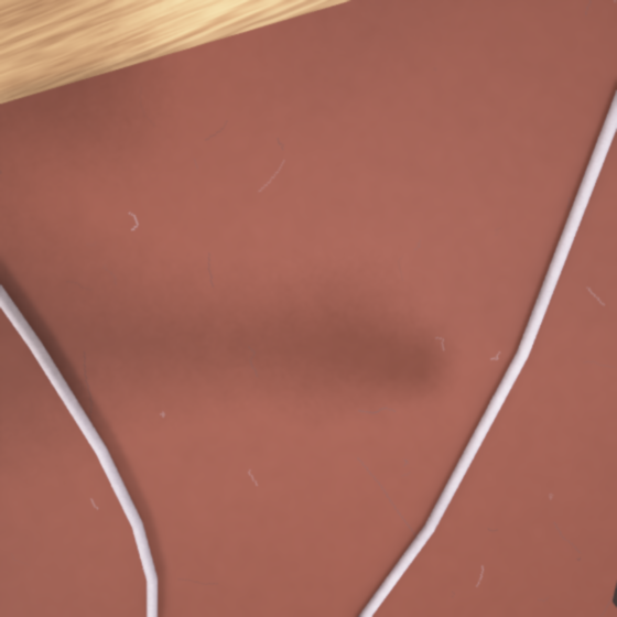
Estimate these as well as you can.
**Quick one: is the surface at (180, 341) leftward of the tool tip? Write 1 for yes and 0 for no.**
1

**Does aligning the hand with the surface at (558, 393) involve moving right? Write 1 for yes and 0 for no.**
1

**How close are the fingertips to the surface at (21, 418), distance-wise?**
10.2cm

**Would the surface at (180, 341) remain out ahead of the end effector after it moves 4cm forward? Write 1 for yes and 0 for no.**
1

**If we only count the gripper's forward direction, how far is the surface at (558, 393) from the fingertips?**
7.1cm

